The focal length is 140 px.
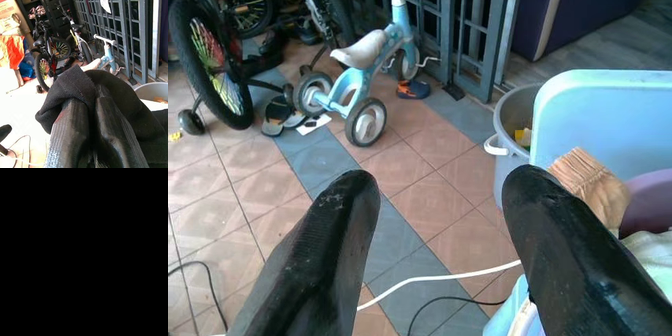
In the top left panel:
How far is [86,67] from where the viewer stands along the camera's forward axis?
126.5 centimetres

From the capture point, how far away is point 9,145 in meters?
1.153

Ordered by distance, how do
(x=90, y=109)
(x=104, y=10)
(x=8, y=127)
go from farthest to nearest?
(x=104, y=10)
(x=8, y=127)
(x=90, y=109)

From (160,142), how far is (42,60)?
4.780ft

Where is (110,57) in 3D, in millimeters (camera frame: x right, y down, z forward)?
(239, -238, 1318)

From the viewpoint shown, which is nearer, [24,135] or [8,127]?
[8,127]

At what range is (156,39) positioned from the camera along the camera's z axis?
1062 mm

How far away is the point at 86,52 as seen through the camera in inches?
55.91

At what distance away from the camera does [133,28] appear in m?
1.093

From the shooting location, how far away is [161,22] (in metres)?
1.124

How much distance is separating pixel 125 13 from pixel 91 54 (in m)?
0.552

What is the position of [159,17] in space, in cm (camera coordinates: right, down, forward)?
(50.9, -44.9, 99.0)

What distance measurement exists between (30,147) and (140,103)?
1.162 meters

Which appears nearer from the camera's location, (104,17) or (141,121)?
(141,121)

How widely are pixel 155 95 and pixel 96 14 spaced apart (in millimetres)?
1038

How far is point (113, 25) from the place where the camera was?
50.45 inches

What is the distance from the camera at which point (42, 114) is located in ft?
0.339

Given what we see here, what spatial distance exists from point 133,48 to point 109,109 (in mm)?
1211

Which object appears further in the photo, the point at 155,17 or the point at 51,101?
the point at 155,17

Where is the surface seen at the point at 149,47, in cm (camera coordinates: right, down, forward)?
(49.9, -28.1, 112.1)

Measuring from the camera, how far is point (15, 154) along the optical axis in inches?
42.24

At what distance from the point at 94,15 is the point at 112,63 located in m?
0.625

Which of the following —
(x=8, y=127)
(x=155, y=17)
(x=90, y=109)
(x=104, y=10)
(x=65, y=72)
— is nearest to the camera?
(x=90, y=109)
